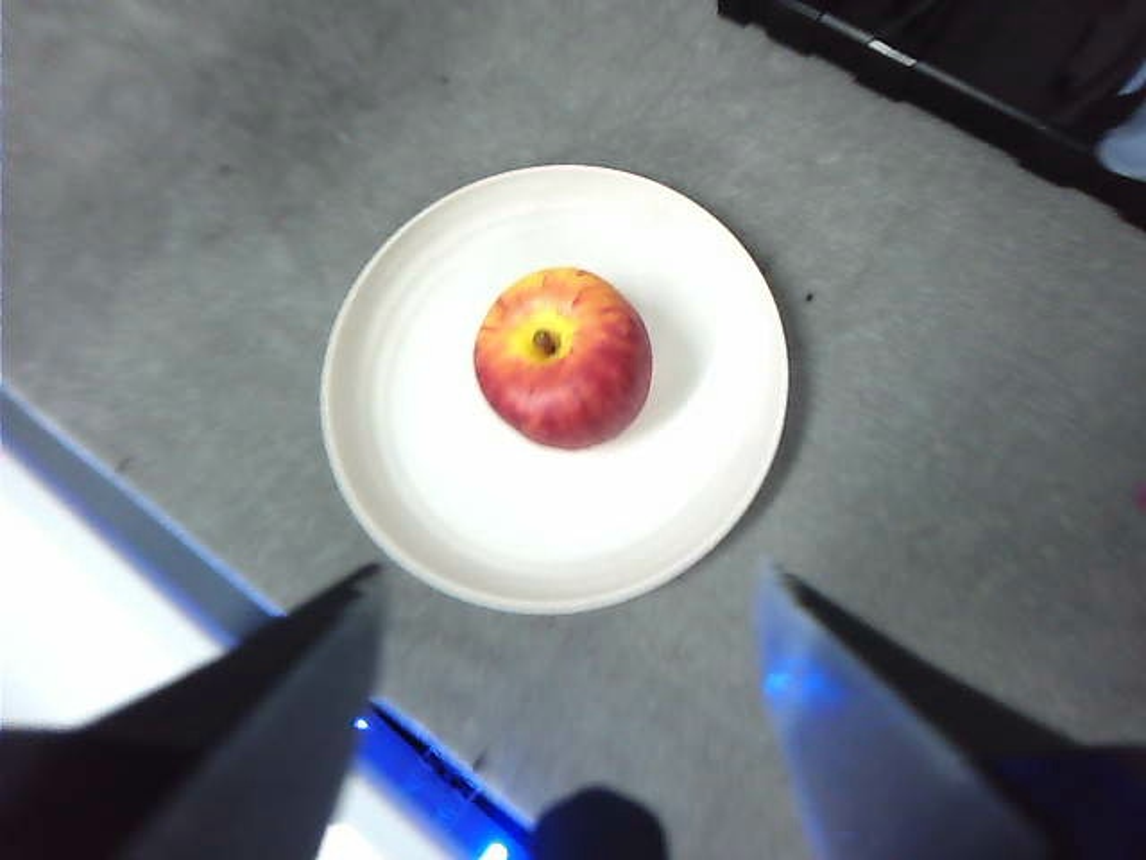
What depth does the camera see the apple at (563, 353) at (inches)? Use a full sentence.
The apple at (563, 353) appears at a camera distance of 12.0 in.
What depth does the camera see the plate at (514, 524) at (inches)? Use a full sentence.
The plate at (514, 524) appears at a camera distance of 13.7 in.
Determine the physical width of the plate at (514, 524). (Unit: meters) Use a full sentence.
The plate at (514, 524) is roughly 0.200 m across.
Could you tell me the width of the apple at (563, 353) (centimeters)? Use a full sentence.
The real width of the apple at (563, 353) is roughly 7.2 cm.
